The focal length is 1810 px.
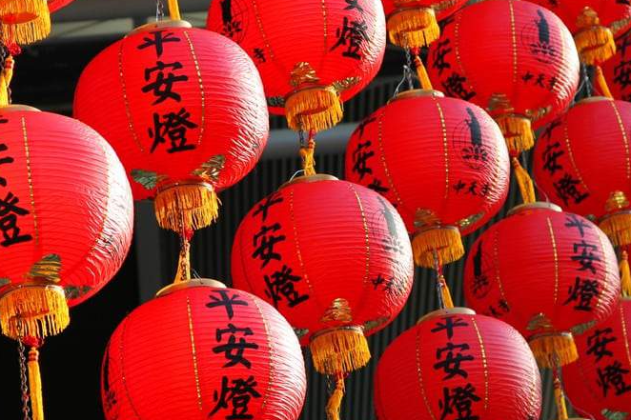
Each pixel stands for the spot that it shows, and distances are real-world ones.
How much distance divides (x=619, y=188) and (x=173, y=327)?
286cm

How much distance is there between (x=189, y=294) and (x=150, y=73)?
700 millimetres

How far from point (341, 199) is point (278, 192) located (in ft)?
1.00

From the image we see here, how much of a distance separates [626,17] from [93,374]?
29.5 ft

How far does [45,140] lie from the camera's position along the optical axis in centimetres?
501

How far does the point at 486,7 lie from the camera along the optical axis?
748 cm

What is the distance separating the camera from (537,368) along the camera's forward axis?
7.09 metres

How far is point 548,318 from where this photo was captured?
7291mm

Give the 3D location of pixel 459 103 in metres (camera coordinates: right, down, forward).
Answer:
(0.55, -0.41, 6.89)

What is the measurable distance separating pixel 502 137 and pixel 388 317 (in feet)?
3.55

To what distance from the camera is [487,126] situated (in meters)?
6.88

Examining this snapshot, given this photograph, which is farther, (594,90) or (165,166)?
(594,90)

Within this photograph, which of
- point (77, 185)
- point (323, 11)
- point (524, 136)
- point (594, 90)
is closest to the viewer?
point (77, 185)

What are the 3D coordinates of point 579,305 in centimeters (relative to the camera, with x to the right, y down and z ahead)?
(105, 38, 725)

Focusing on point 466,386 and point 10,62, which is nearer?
point 10,62

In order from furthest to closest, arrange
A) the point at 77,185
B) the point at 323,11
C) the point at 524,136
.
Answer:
the point at 524,136 > the point at 323,11 > the point at 77,185

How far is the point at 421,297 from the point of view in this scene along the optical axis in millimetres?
15353

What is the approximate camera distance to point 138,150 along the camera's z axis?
567 cm

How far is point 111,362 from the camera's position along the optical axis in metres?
5.80

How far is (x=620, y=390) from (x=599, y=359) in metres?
0.17

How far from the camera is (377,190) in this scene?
22.5ft

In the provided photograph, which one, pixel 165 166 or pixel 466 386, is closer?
pixel 165 166

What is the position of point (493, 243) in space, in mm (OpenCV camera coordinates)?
(726, 136, 7401)
